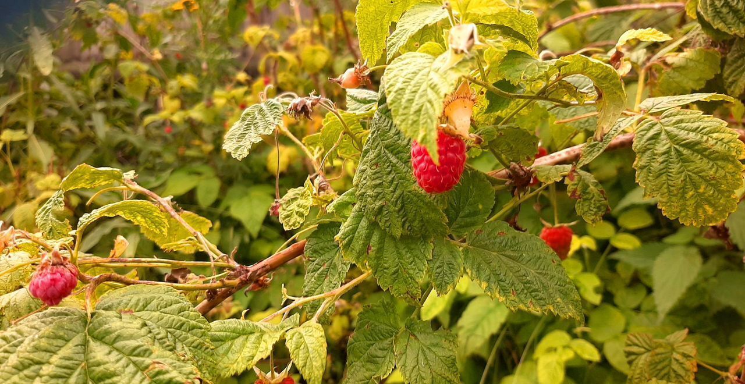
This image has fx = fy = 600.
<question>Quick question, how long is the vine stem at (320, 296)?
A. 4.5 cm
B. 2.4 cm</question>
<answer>A. 4.5 cm</answer>
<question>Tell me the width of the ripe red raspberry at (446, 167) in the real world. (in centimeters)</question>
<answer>1.9 cm</answer>
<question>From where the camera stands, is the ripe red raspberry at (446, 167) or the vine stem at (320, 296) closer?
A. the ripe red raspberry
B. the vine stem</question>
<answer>A. the ripe red raspberry</answer>
